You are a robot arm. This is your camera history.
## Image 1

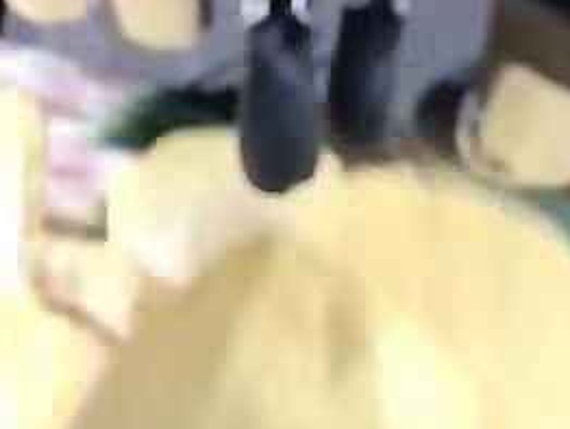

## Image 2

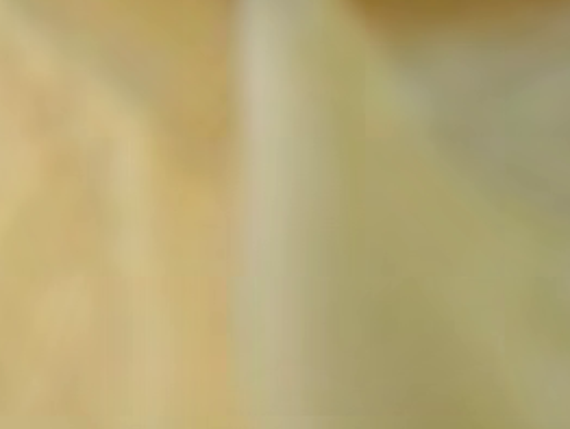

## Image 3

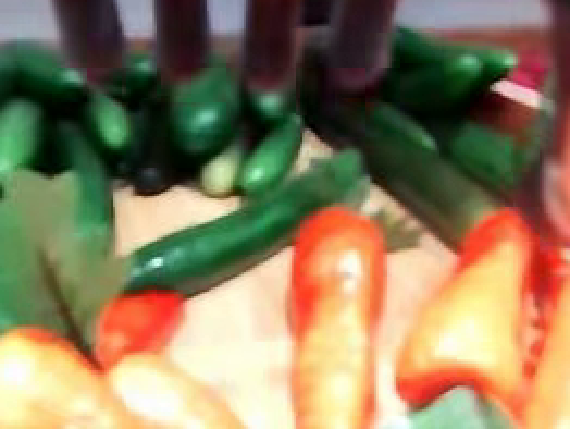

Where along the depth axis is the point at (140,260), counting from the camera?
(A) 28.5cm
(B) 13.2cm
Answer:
(A)
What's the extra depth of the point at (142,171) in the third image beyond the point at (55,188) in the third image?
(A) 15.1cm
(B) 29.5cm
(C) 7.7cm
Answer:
(A)
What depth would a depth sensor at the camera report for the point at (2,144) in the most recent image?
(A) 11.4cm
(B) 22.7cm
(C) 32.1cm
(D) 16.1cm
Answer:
(C)
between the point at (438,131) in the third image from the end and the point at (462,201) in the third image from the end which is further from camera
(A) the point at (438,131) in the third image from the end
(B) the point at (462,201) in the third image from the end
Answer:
(B)
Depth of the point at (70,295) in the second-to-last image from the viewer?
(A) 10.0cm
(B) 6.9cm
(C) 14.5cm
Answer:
(C)
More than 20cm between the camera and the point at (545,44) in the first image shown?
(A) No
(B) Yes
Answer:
(A)
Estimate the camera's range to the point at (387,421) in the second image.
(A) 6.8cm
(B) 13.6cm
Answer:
(B)
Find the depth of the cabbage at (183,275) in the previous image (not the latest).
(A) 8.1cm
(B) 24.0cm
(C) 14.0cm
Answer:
(C)
